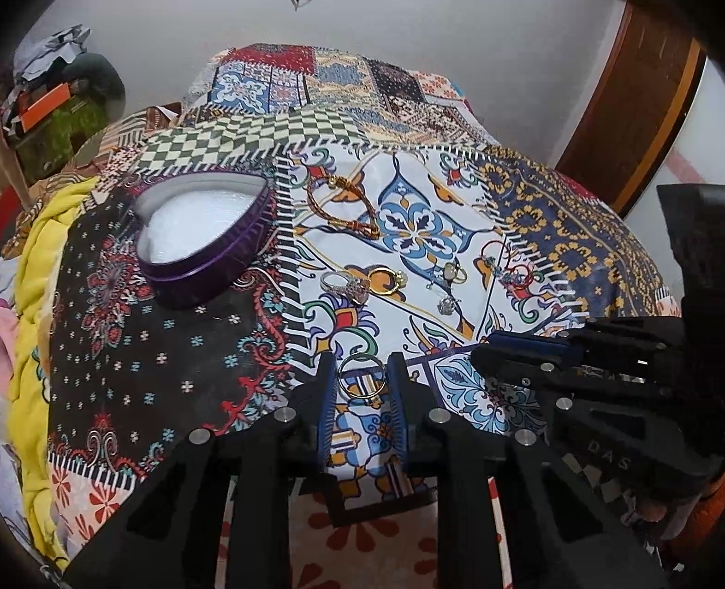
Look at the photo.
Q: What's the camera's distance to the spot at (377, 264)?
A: About 0.187 meters
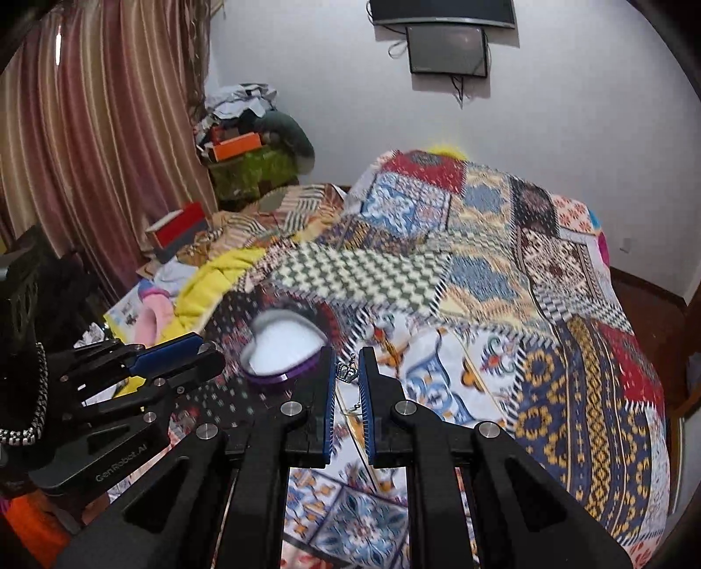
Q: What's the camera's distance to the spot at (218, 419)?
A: About 0.243 meters
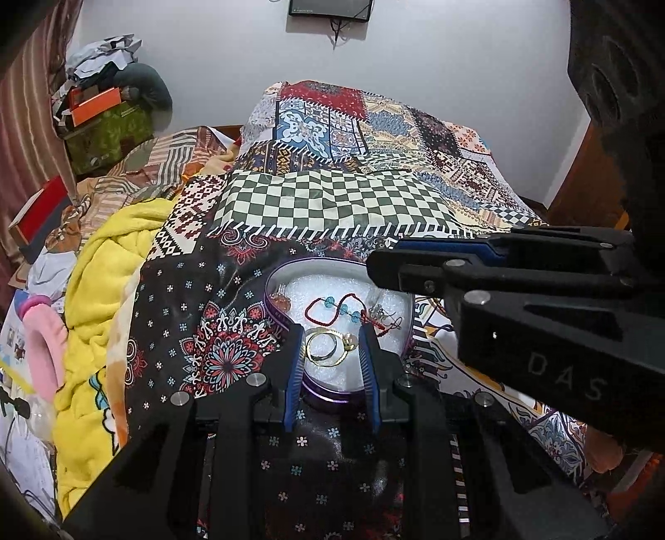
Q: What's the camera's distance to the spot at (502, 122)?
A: About 1.244 meters
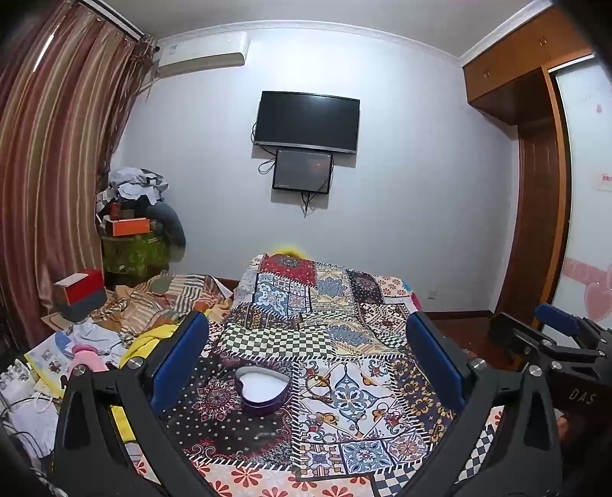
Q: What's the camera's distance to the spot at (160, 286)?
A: About 1.056 meters
